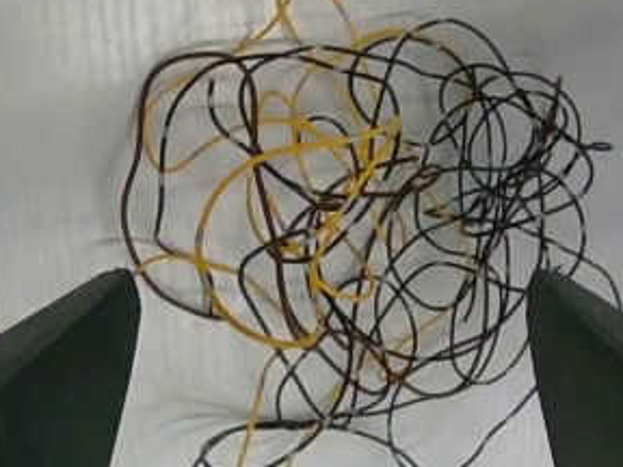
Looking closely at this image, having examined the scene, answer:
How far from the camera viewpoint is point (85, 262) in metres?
0.258

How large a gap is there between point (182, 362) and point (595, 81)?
18.7cm

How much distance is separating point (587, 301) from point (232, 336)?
180 millimetres

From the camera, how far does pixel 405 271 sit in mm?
310

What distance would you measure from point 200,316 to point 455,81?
119mm

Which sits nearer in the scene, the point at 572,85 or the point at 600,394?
the point at 600,394

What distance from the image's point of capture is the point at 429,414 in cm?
33.5

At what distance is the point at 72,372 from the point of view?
0.117 metres

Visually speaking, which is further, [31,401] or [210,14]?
[210,14]

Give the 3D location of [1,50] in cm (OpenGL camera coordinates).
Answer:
(-8.6, 5.0, -23.0)

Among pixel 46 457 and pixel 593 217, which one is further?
pixel 593 217

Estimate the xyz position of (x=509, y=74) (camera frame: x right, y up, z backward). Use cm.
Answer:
(7.0, 5.7, -30.5)

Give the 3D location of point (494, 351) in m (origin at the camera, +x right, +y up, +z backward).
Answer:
(0.070, -0.047, -0.341)

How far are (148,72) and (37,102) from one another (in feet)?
0.106

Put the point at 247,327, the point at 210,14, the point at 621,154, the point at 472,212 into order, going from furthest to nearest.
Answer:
1. the point at 621,154
2. the point at 472,212
3. the point at 247,327
4. the point at 210,14

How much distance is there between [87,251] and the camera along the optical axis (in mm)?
257

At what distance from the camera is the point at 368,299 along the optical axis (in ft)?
1.006

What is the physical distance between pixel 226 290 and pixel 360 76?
0.083 metres

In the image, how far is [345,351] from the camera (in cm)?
30.9

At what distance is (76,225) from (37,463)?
0.513ft

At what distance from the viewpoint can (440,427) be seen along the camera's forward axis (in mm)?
340

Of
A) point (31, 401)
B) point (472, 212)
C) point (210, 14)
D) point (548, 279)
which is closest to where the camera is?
point (31, 401)

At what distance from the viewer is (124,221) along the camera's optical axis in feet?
0.847
